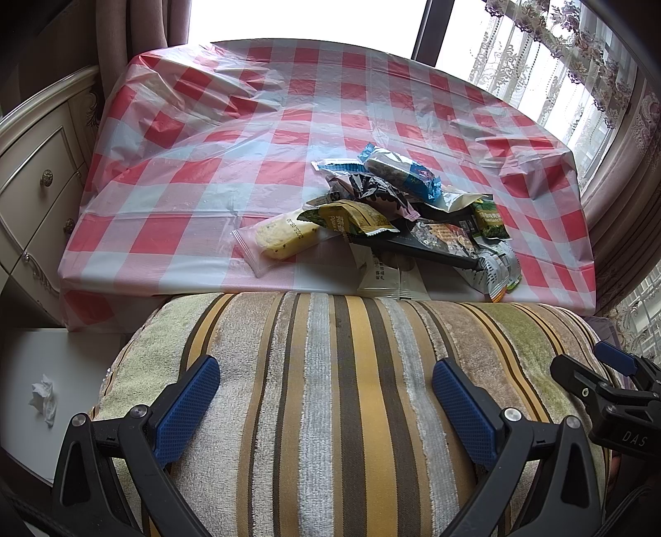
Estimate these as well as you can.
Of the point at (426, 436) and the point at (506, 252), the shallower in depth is the point at (426, 436).
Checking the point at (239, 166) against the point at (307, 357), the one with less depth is the point at (307, 357).
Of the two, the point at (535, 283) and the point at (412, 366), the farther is the point at (535, 283).
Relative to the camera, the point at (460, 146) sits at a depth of 43 cm.
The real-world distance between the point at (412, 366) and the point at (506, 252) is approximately 22 cm.
